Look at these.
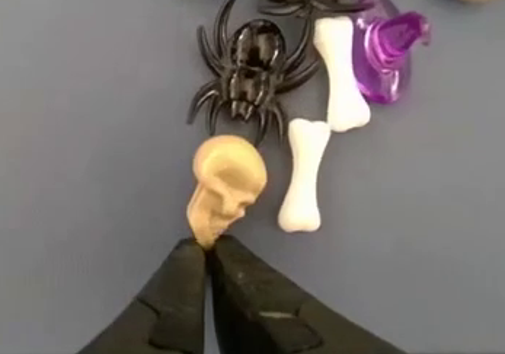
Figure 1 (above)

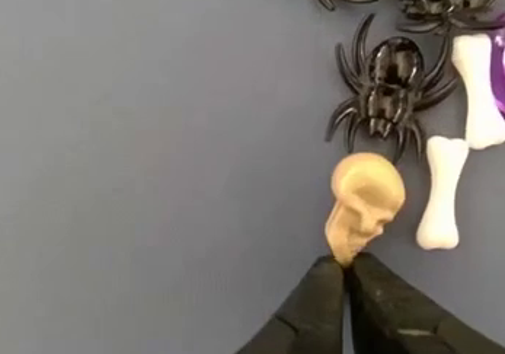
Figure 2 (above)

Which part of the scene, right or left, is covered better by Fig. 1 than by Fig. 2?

right

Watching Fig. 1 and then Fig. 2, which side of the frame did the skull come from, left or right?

left

